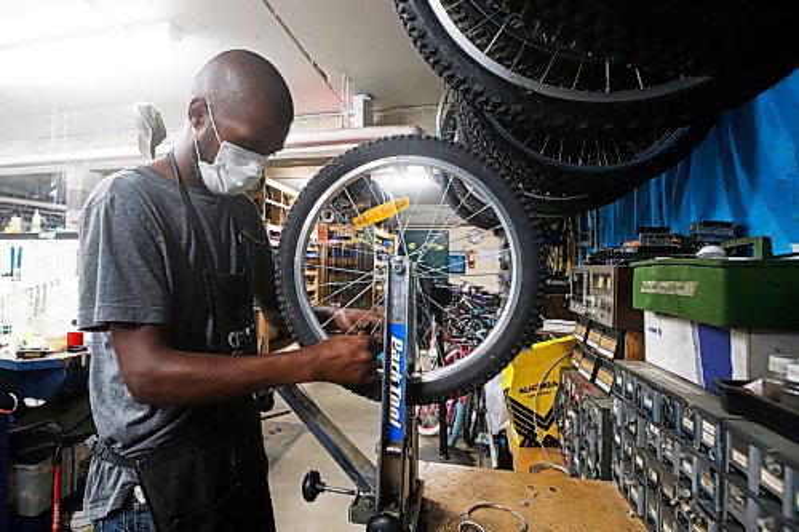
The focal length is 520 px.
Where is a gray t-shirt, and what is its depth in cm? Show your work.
Position in the image: (146, 294)
Endpoints: (98, 518), (171, 182)
Size in the image = sqrt((171 - 98)^2 + (518 - 182)^2) = 344 px
Actual size: about 55.7 cm
Distance from the camera = focal length * actual size / size in the image = 520 * 55.7 / 344 = 84.2 cm
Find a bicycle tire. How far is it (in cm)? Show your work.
Position in the image: (520, 258)
Endpoints: (299, 197), (536, 318)
Size in the image = sqrt((536 - 299)^2 + (318 - 197)^2) = 266 px
Actual size: about 45.9 cm
Distance from the camera = focal length * actual size / size in the image = 520 * 45.9 / 266 = 89.7 cm
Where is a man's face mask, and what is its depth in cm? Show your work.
Position in the image: (230, 166)
Endpoints: (195, 136), (254, 187)
Size in the image = sqrt((254 - 195)^2 + (187 - 136)^2) = 78 px
Actual size: about 14.4 cm
Distance from the camera = focal length * actual size / size in the image = 520 * 14.4 / 78 = 96.0 cm
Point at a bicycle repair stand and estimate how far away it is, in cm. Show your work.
Position in the image: (398, 425)
Endpoints: (366, 531), (398, 256)
Size in the image = sqrt((398 - 366)^2 + (531 - 256)^2) = 277 px
Actual size: about 44.3 cm
Distance from the camera = focal length * actual size / size in the image = 520 * 44.3 / 277 = 83.2 cm
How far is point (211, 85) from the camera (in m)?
0.925
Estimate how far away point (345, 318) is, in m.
1.084
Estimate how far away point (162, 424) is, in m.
0.847
